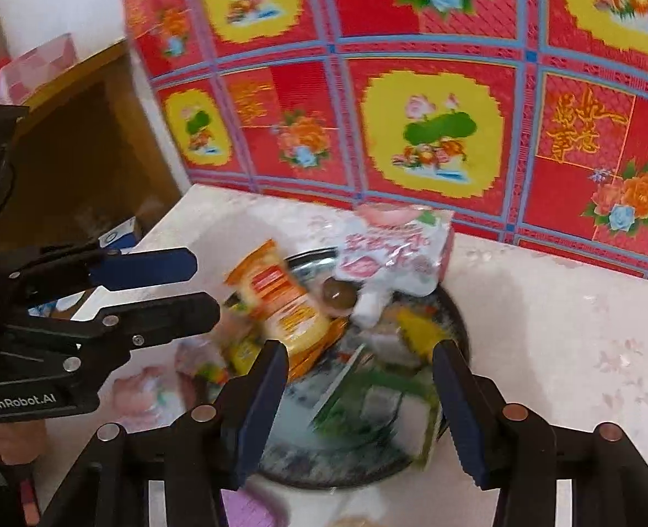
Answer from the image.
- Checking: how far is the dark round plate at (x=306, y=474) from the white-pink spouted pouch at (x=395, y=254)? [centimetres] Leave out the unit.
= 14.0
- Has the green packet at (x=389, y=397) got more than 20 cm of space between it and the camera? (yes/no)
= no
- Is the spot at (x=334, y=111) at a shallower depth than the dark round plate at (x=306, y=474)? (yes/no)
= no
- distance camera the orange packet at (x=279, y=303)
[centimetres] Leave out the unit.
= 22.1
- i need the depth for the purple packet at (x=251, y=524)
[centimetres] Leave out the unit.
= 13.8
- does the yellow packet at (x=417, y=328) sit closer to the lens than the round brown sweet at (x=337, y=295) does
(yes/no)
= yes
